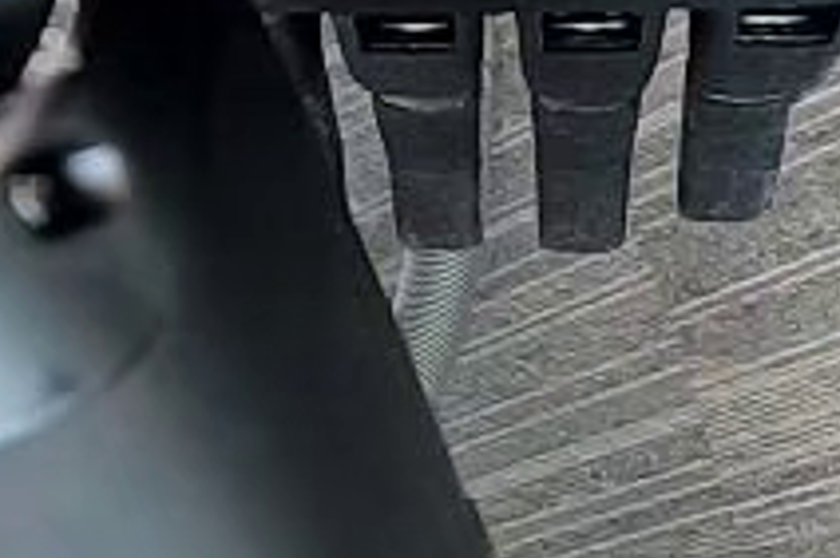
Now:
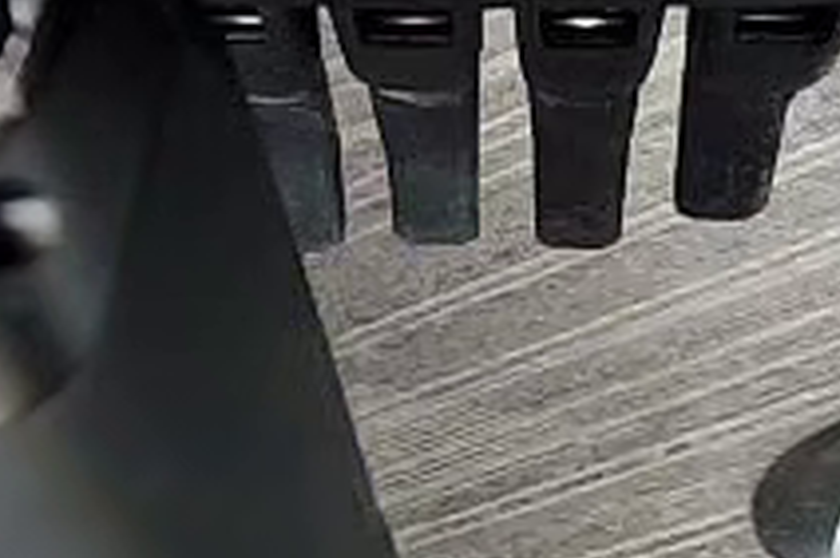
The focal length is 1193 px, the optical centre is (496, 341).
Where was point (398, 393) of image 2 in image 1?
[737, 365]
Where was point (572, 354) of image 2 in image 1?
out of view
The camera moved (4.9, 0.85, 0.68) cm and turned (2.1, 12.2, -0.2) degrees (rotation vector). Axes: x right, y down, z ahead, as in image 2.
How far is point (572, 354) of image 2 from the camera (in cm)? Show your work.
Match in image 1: out of view, so can't triangulate
Depth by eye: about 66.7 cm
